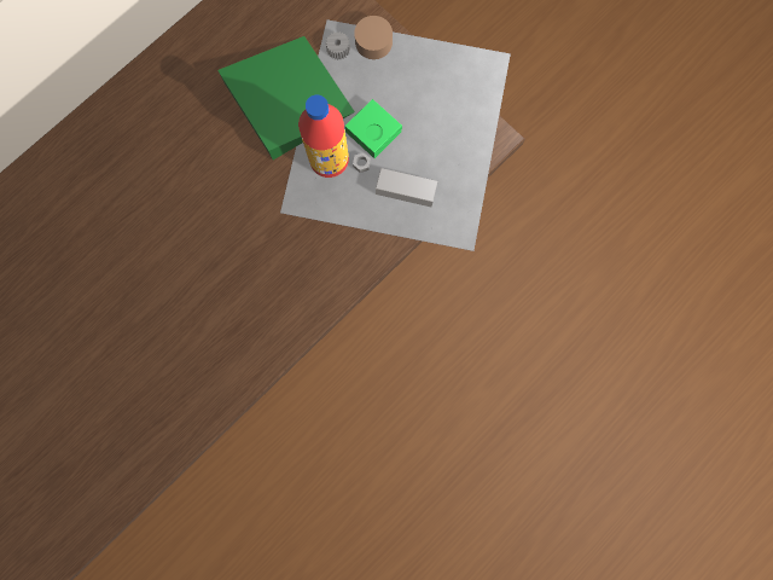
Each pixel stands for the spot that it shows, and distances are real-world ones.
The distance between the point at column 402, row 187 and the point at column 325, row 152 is 137 mm.
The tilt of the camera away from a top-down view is 10 deg.
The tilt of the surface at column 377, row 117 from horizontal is 1 deg.
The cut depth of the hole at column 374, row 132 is 3 mm.
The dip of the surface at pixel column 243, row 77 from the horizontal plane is 14 deg.
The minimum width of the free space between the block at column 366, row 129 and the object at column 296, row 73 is 14 mm.
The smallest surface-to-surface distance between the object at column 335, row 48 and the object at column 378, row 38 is 9 mm.
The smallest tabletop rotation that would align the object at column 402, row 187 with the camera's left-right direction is 14 deg.
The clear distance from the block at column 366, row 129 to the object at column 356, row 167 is 7 mm.
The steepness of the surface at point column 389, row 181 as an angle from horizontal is 0 deg.
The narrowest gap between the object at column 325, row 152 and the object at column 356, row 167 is 9 mm.
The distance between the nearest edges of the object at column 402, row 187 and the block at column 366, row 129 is 28 mm.
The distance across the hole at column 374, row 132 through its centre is 28 mm.
